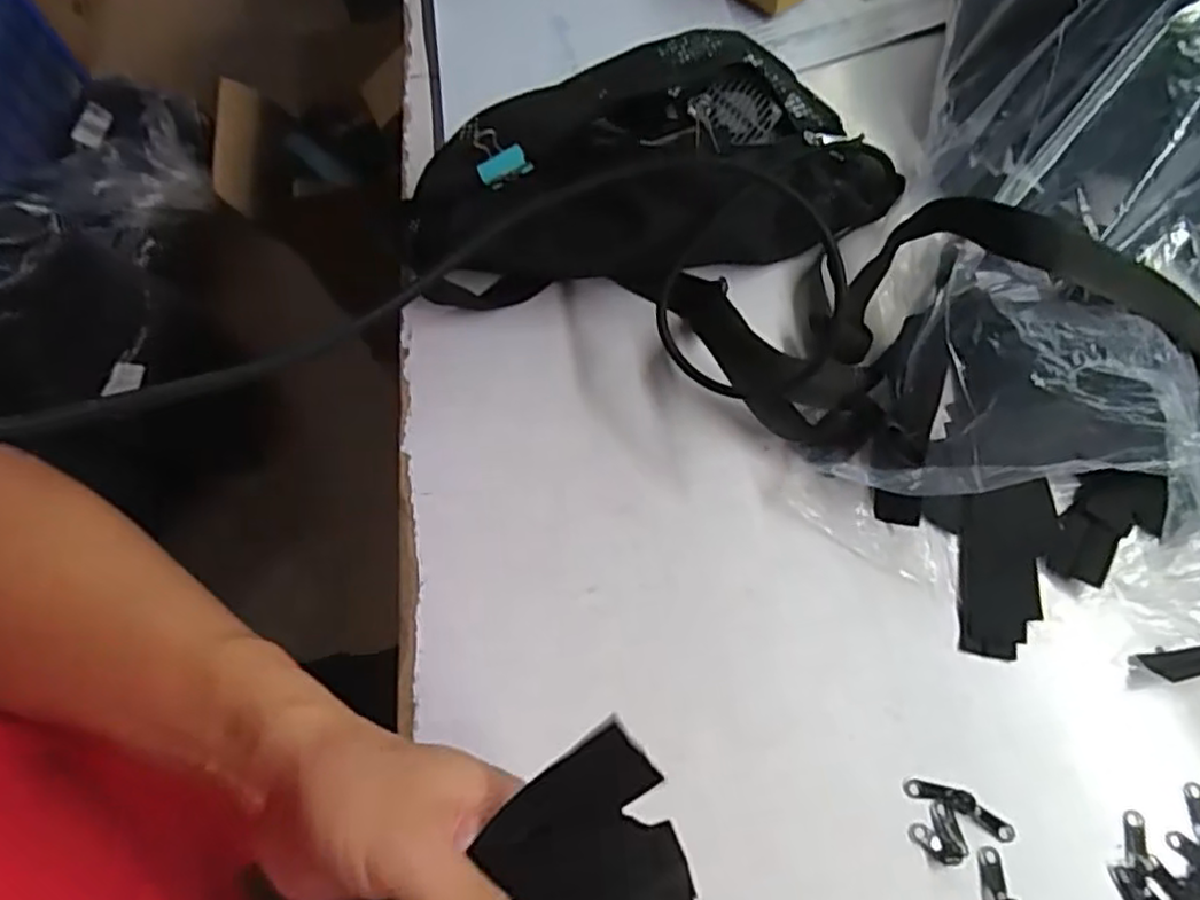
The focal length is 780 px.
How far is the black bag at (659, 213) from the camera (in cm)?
45.5
